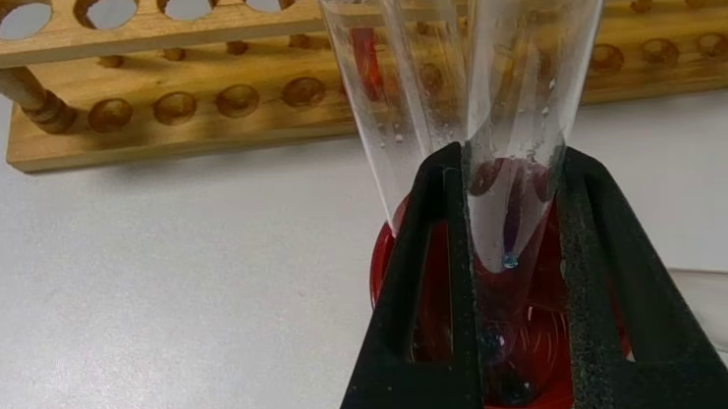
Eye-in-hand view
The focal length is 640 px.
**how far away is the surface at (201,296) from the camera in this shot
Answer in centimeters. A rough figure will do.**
approximately 29 cm

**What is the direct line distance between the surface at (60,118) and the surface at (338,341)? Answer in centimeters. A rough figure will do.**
approximately 16 cm

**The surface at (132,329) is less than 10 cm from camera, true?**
no

